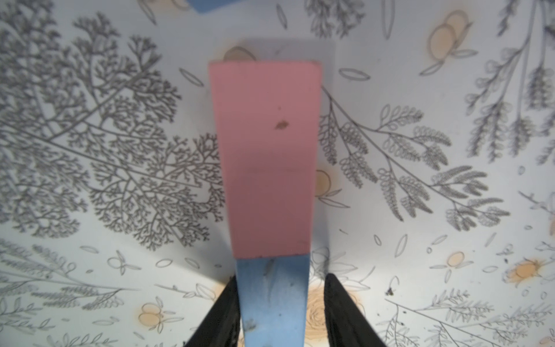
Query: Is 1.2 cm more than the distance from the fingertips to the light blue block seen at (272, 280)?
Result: No.
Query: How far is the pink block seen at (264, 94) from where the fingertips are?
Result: Around 8.2 cm, I'd say.
